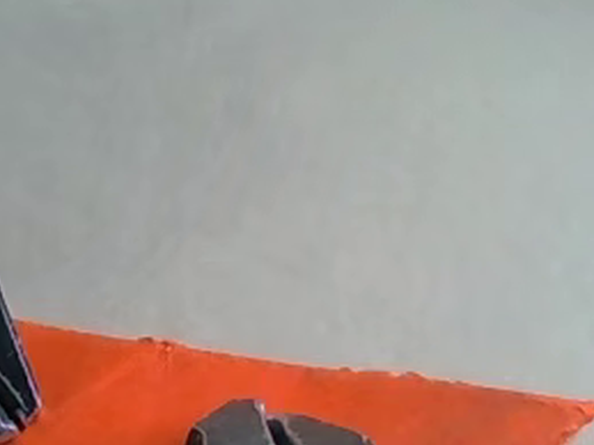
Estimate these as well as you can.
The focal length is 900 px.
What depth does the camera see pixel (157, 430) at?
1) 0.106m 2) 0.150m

1) 0.106m

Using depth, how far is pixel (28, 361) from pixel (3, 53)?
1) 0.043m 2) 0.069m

2) 0.069m

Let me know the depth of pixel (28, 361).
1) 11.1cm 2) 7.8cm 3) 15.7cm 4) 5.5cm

1) 11.1cm

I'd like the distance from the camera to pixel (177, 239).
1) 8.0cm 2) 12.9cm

2) 12.9cm

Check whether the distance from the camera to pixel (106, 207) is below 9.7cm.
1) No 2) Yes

1) No

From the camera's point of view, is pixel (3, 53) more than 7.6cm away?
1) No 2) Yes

2) Yes

